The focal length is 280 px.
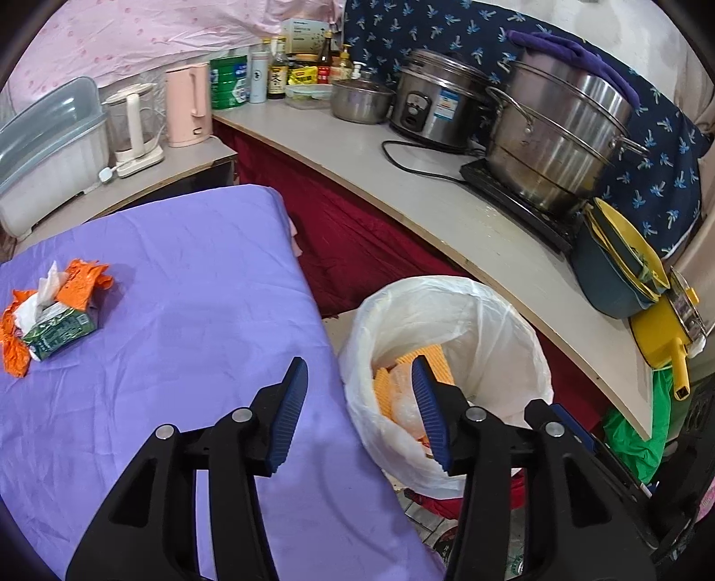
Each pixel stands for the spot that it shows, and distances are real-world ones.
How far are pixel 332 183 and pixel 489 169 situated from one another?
337 millimetres

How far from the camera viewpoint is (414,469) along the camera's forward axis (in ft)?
0.63

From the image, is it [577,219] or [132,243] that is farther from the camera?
[577,219]

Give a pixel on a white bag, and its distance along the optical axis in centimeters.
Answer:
(483, 313), 35.7 centimeters

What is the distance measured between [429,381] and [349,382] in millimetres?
148

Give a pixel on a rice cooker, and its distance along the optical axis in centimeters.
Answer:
[436, 105], 54.0 centimeters

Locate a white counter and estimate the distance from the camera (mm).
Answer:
[447,210], 435 mm

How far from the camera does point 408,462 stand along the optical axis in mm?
194

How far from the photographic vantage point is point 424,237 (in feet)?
1.29

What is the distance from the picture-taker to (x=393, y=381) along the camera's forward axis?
319 millimetres

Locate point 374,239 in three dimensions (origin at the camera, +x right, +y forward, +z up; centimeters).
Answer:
(3.3, 55.8, 10.5)

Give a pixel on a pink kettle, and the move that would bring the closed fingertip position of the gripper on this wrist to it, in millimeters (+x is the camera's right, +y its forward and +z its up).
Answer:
[190,107], offset (-447, 378, 521)

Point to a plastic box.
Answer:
(49,148)

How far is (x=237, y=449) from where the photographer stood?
0.200 ft

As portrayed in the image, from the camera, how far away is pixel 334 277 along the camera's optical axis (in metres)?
0.77

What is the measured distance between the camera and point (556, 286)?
1.232ft

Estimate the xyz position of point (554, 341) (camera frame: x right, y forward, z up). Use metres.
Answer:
(0.277, 0.312, -0.072)

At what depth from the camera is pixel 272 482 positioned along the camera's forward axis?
18.6cm

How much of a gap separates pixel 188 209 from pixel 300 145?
0.27 meters

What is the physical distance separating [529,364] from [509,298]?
0.10m

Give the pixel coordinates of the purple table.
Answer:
[192, 313]

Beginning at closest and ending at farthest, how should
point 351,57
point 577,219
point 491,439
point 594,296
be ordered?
point 491,439
point 594,296
point 577,219
point 351,57

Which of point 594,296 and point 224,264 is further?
point 594,296
